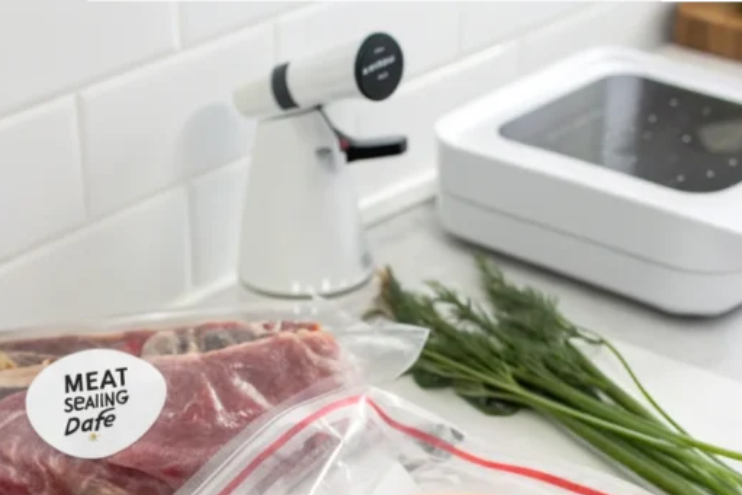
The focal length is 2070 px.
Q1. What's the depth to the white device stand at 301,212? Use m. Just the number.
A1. 1.30

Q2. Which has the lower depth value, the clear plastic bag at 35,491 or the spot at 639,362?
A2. clear plastic bag at 35,491

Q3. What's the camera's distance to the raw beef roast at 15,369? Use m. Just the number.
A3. 1.14

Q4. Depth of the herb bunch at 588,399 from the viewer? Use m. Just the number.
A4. 1.21

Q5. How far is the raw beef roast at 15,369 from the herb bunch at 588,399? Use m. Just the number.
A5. 0.33

